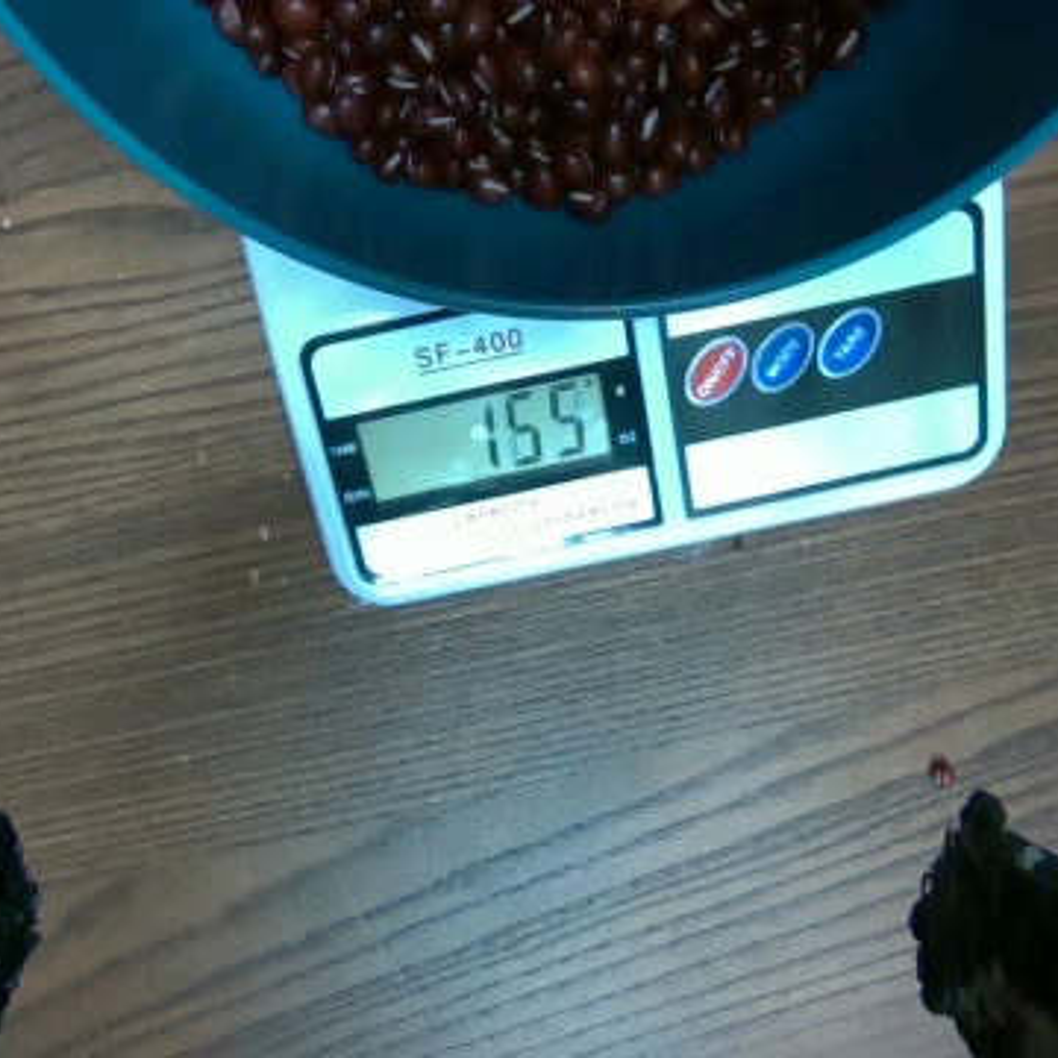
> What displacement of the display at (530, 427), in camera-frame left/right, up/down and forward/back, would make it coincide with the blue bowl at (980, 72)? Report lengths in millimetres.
Right: 61 millimetres, up: 43 millimetres, back: 71 millimetres
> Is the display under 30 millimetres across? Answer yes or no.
Yes
